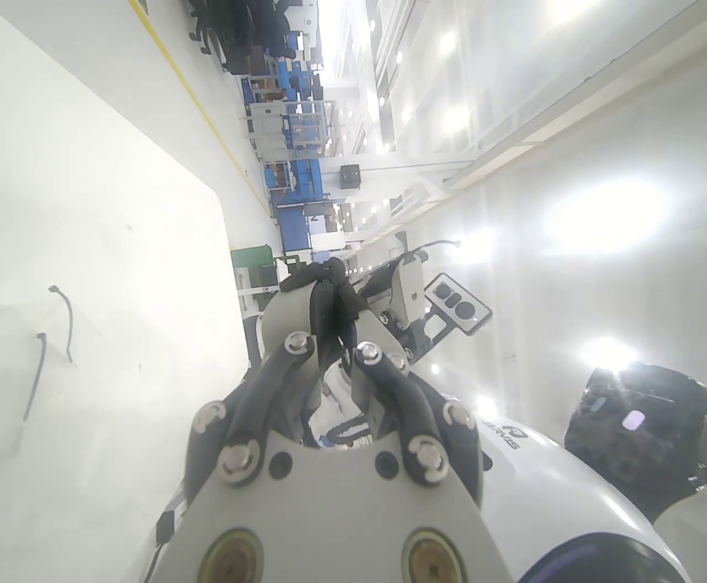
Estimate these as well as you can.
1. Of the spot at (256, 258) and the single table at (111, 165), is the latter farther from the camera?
No
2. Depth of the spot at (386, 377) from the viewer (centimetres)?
I'd estimate 8.0 cm.
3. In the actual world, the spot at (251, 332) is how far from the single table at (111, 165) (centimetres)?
~232.5 cm
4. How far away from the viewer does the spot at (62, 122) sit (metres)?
0.290 m or so.
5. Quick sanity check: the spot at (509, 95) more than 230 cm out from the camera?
Yes
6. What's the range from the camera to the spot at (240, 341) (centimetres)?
It's about 79.4 cm away.
